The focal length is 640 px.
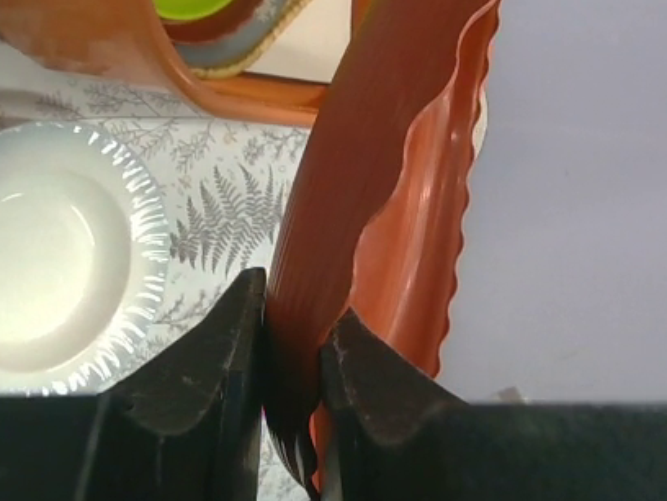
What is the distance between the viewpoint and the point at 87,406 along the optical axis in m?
0.034

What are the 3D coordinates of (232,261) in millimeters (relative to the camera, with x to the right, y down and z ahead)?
(-90, 9, 568)

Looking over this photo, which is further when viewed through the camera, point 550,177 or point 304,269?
point 550,177

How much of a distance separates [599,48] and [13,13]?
77.3 centimetres

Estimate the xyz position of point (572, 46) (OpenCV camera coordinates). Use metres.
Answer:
(0.327, -0.279, 0.879)

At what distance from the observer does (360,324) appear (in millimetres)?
110

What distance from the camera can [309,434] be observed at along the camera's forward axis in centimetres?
11.4

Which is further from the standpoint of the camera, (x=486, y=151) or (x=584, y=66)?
(x=486, y=151)

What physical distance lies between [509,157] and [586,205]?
0.406 feet

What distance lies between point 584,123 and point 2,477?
93.2cm

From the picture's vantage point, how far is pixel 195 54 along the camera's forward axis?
0.377 m

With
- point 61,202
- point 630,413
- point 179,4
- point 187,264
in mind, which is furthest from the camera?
point 187,264

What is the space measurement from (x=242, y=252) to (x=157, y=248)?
143 mm

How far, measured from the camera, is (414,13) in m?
0.112

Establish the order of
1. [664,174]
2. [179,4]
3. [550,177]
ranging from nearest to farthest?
[179,4] → [664,174] → [550,177]

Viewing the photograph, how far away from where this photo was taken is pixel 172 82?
0.259 meters

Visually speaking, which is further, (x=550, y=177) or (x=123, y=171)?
(x=550, y=177)

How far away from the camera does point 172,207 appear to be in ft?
1.615

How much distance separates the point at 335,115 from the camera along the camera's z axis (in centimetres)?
11.2

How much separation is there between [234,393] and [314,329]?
0.102ft

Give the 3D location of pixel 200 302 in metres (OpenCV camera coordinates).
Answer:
(-0.113, 0.043, 0.542)

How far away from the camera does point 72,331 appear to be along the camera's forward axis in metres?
0.413

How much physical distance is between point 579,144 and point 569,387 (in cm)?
32.6
